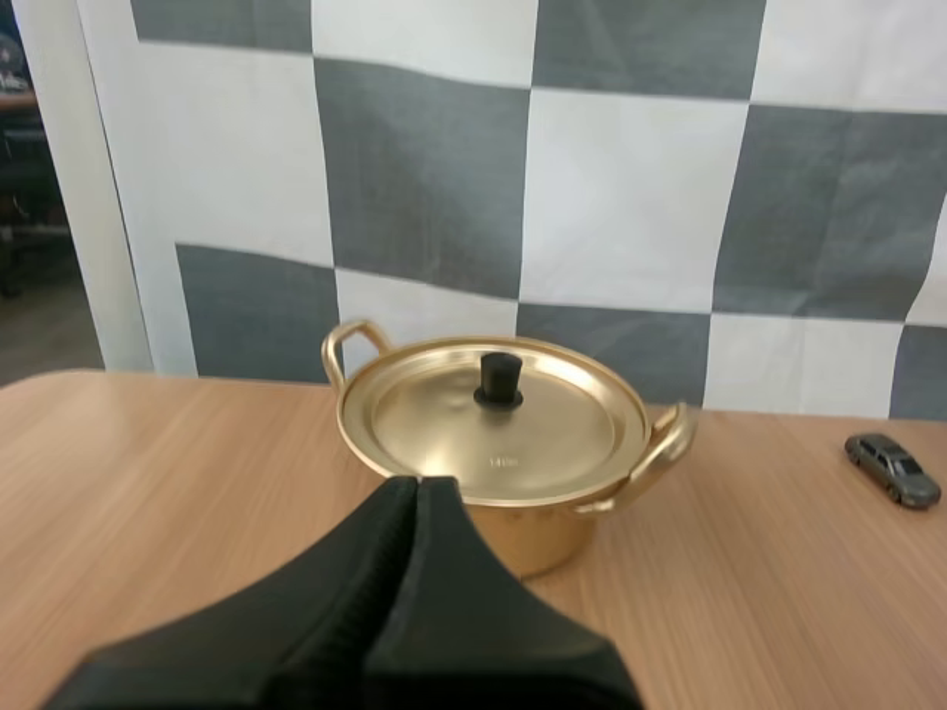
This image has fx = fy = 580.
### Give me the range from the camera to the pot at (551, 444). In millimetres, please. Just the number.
279

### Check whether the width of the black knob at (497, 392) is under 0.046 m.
yes

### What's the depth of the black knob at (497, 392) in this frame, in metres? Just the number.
0.308

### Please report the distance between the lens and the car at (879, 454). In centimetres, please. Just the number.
36.8

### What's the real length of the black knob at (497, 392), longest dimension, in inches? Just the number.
1.2

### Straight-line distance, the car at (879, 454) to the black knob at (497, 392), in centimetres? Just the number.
25.9

